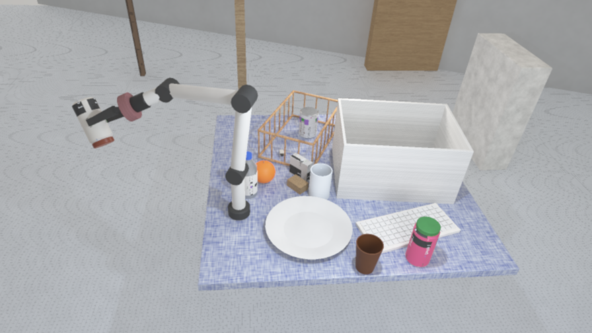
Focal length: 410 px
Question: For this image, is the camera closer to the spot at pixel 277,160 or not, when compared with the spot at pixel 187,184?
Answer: Yes

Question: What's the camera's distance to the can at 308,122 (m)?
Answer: Somewhere near 1.62 m.

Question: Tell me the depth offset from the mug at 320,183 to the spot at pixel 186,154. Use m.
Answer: The gap is 1.46 m.

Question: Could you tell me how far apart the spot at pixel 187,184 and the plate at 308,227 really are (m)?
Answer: Close to 1.45 m.

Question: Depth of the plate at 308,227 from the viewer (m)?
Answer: Roughly 1.27 m from the viewpoint.

